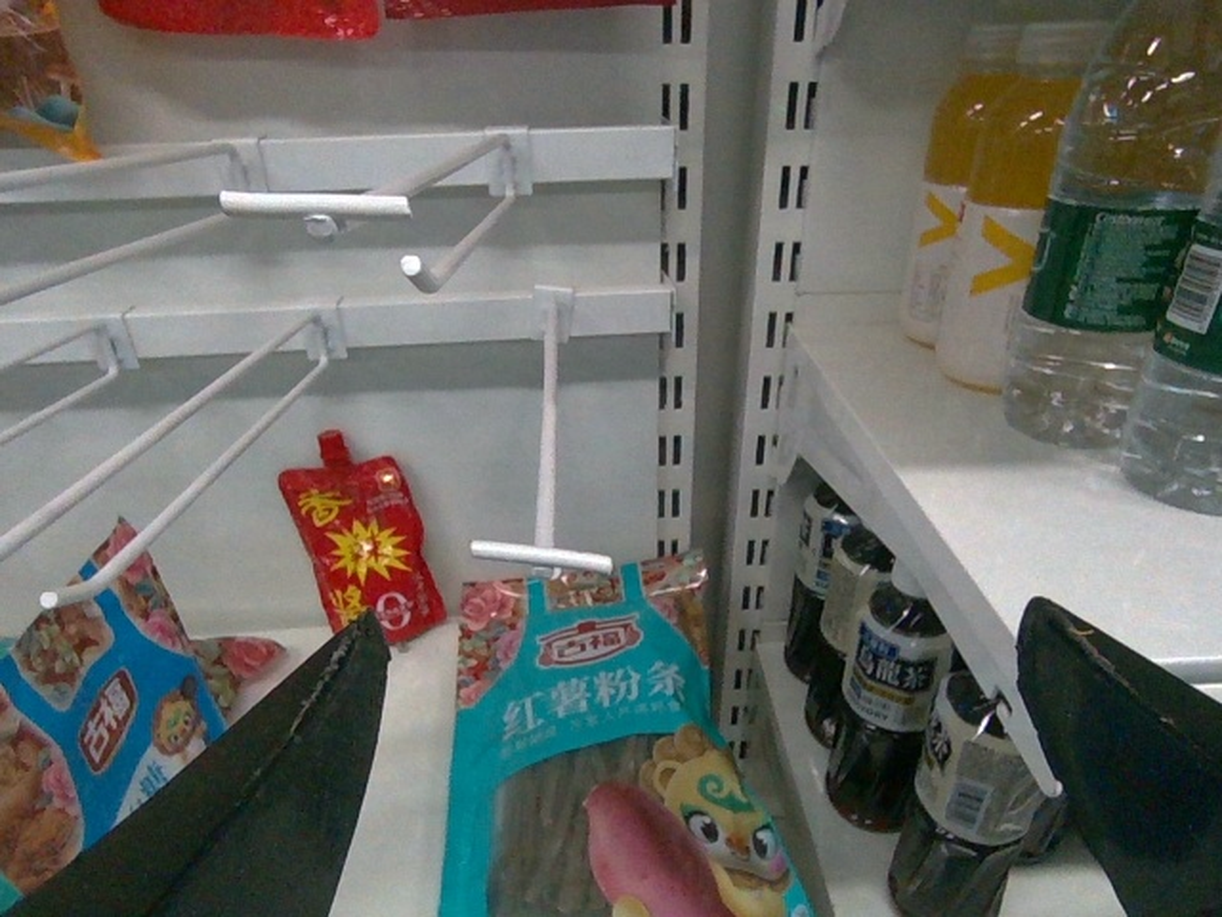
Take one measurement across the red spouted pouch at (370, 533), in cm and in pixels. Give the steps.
True size ≈ 8.6 cm
Endpoints: (309, 556), (418, 516)
Apparent size = √((418 − 309)² + (556 − 516)²) = 116 px
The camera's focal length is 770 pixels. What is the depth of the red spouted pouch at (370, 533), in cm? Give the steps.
Depth = focal length × true size / apparent size = 770 × 8.6 / 116 = 57.1 cm
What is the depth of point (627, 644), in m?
0.534
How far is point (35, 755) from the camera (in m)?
0.289
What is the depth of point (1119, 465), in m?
0.356
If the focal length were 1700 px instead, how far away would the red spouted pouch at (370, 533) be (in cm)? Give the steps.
Depth = focal length × true size / apparent size = 1700 × 8.6 / 116 = 126.0 cm
